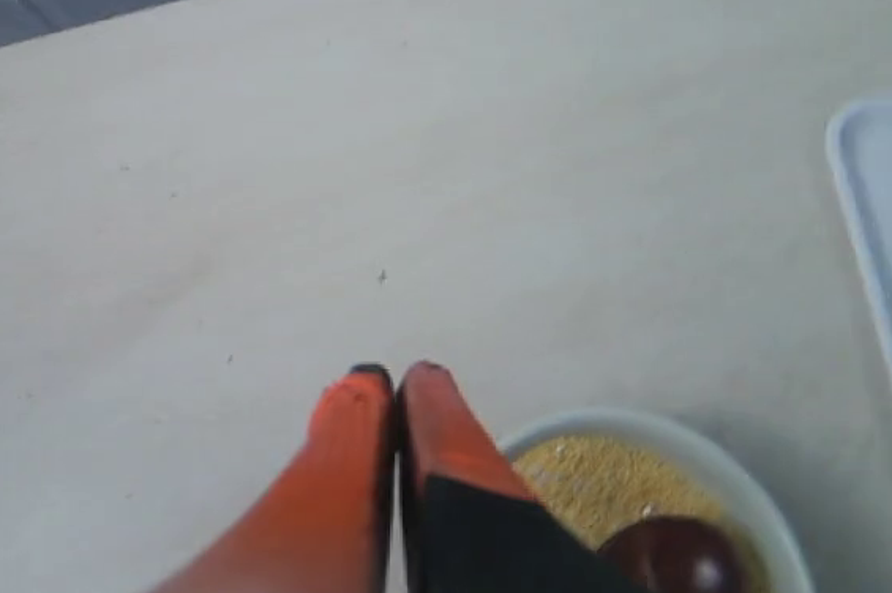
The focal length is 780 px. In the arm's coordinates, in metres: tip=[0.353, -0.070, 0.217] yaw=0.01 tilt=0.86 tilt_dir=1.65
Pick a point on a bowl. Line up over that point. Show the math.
Bowl: pixel (676, 443)
Where the gripper would land: (440, 559)
Offset right in the picture ~ 0.089 m
Offset up in the picture ~ 0.034 m
Picture right, in the arm's axes = (cos(yaw), sin(yaw)) = (cos(0.01), sin(0.01)) = (1.000, 0.010)
Picture up, in the arm's axes = (-sin(yaw), cos(yaw)) = (-0.010, 1.000)
Move = offset right * picture right + offset up * picture up = 0.089 * (1.000, 0.010) + 0.034 * (-0.010, 1.000) = (0.089, 0.035) m
Target = tip + move = (0.353, -0.070) + (0.089, 0.035) = (0.442, -0.035) m
Distance to move = sqrt(0.089**2 + 0.035**2) = 0.096 m
Lined up to begin with (within 0.02 m)? 0.096 >= 0.02, so no
